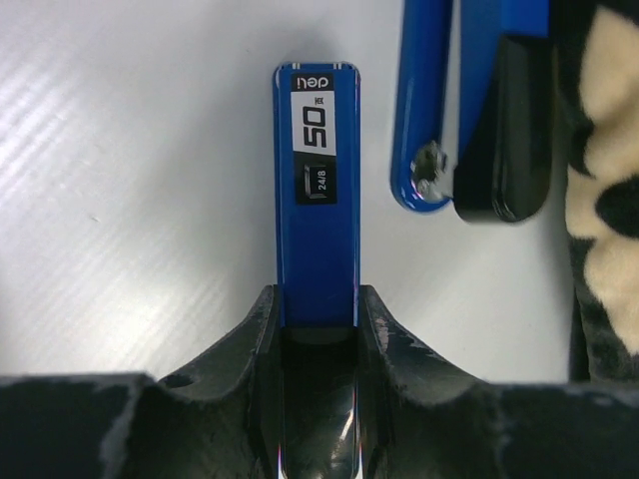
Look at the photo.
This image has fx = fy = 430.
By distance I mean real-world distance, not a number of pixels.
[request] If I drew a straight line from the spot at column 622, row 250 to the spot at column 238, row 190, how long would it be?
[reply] From the spot at column 622, row 250 to the spot at column 238, row 190 it is 172 millimeters.
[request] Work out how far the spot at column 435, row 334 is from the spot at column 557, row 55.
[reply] A straight line from the spot at column 435, row 334 to the spot at column 557, row 55 would be 146 millimeters long.
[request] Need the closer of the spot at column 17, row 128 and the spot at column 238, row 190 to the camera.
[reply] Of the spot at column 17, row 128 and the spot at column 238, row 190, nearest the camera position is the spot at column 17, row 128.
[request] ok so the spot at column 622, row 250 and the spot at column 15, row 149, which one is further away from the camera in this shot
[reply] Of the pair the spot at column 622, row 250 and the spot at column 15, row 149, the one farther out is the spot at column 622, row 250.
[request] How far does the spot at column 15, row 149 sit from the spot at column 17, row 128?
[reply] Measured point to point, the spot at column 17, row 128 and the spot at column 15, row 149 are 7 millimeters apart.
